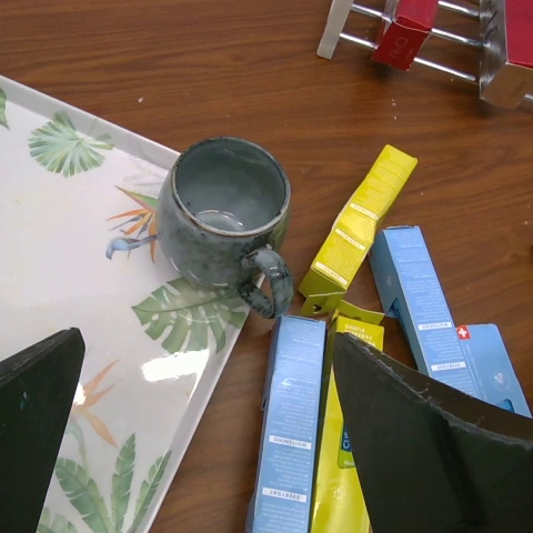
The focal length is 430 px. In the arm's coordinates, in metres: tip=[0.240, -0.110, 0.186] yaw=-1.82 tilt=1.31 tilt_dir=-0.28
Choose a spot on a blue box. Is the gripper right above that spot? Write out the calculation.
Blue box: at (281, 502)
Going straight down, the gripper lands at: (193, 414)
Offset right in the image ≈ 0.054 m
Offset up in the image ≈ -0.053 m
Image right, in the arm's axes = (cos(yaw), sin(yaw)) = (cos(-1.82), sin(-1.82)) = (-0.247, -0.969)
Image up, in the arm's axes = (-sin(yaw), cos(yaw)) = (0.969, -0.247)
Move = offset right × image right + offset up × image up = 0.054 × (-0.247, -0.969) + (-0.053) × (0.969, -0.247) = (-0.065, -0.039) m
Goal = tip + move = (0.240, -0.110) + (-0.065, -0.039) = (0.175, -0.149) m
Distance to move = √((-0.065)² + (-0.039)²) = 0.076 m
Lined up (within 0.02 m)? 0.076 ≥ 0.02, so no
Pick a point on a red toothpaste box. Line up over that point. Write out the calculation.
Red toothpaste box: at (406, 24)
Going straight down, the gripper lands at: (193, 414)
Offset right in the image ≈ 0.192 m
Offset up in the image ≈ 0.349 m
Image right, in the arm's axes = (cos(yaw), sin(yaw)) = (cos(-1.82), sin(-1.82)) = (-0.247, -0.969)
Image up, in the arm's axes = (-sin(yaw), cos(yaw)) = (0.969, -0.247)
Move = offset right × image right + offset up × image up = 0.192 × (-0.247, -0.969) + 0.349 × (0.969, -0.247) = (0.291, -0.272) m
Goal = tip + move = (0.240, -0.110) + (0.291, -0.272) = (0.531, -0.382) m
Distance to move = √(0.291² + (-0.272)²) = 0.398 m
Already lined up (within 0.02 m)? 0.398 ≥ 0.02, so no
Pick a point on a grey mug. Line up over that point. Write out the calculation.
Grey mug: at (224, 197)
Going straight down, the gripper lands at: (193, 414)
Offset right in the image ≈ 0.020 m
Offset up in the image ≈ 0.164 m
Image right, in the arm's axes = (cos(yaw), sin(yaw)) = (cos(-1.82), sin(-1.82)) = (-0.247, -0.969)
Image up, in the arm's axes = (-sin(yaw), cos(yaw)) = (0.969, -0.247)
Move = offset right × image right + offset up × image up = 0.020 × (-0.247, -0.969) + 0.164 × (0.969, -0.247) = (0.154, -0.060) m
Goal = tip + move = (0.240, -0.110) + (0.154, -0.060) = (0.394, -0.170) m
Distance to move = √(0.154² + (-0.060)²) = 0.165 m
Already lined up (within 0.02 m)? 0.165 ≥ 0.02, so no
